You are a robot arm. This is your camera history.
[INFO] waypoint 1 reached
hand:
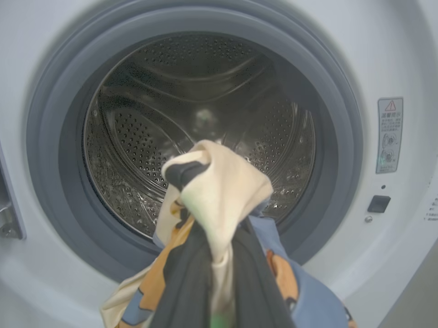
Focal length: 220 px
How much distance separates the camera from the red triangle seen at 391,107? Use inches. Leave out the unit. 7.9
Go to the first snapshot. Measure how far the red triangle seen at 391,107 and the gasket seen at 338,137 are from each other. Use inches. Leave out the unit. 2.2
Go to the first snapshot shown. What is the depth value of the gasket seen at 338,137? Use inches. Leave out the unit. 8.3
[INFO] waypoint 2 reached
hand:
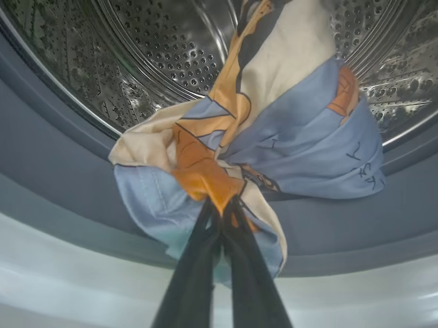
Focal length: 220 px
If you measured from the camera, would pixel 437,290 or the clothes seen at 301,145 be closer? clothes seen at 301,145
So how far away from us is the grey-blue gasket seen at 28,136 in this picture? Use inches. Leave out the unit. 4.8
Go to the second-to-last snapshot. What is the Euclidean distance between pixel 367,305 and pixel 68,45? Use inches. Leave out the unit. 17.6
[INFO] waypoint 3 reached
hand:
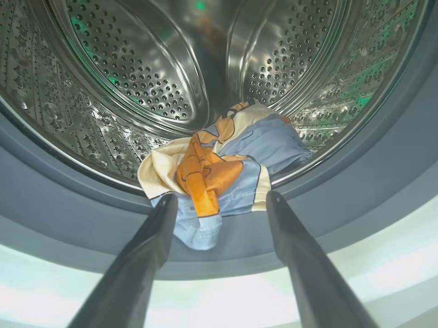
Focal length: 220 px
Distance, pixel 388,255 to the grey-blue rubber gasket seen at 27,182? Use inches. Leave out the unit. 10.7
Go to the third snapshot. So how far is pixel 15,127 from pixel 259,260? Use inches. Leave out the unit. 8.0
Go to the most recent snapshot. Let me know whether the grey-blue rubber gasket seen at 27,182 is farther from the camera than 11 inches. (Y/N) N
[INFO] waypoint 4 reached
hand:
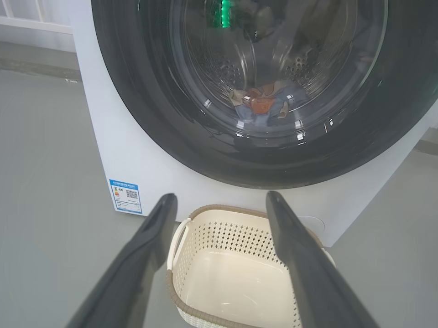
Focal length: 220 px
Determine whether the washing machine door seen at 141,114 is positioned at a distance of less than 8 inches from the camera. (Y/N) N
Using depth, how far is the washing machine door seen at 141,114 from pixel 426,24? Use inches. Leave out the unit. 15.7
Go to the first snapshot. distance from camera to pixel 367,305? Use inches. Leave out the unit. 11.7
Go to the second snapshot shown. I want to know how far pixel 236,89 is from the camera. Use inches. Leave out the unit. 4.9
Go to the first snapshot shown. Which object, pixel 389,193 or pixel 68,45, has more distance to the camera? pixel 389,193
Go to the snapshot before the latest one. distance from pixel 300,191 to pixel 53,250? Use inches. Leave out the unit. 7.4
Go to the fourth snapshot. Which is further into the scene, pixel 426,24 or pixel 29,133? pixel 29,133
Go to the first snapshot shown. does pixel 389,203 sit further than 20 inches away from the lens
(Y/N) N
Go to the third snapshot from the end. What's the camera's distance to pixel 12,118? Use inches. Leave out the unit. 4.6
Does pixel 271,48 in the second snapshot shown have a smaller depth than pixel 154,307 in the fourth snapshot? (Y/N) Y
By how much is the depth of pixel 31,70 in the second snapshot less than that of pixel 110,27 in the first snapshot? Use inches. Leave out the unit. 1.3
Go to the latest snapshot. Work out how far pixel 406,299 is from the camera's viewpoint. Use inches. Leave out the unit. 19.4
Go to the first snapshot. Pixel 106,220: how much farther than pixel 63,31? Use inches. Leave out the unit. 5.0
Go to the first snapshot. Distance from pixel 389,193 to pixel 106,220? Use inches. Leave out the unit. 13.4
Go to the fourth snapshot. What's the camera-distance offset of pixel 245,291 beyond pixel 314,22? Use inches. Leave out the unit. 7.7
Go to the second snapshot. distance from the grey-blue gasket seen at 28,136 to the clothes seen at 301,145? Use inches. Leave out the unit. 5.8
